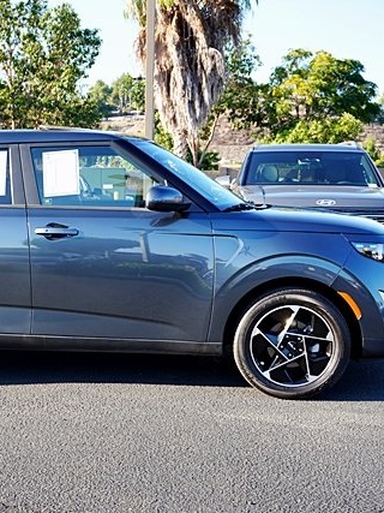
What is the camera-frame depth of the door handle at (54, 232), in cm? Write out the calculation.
Edge pixels: (34, 231), (79, 231)
Physical size across the line of sight ≈ 26.6 cm
Apparent size = 79 - 34 = 45 px
Focal length ≈ 770 px
Distance = focal length * physical size / apparent size = 770 * 26.6 / 45 = 455.2 cm
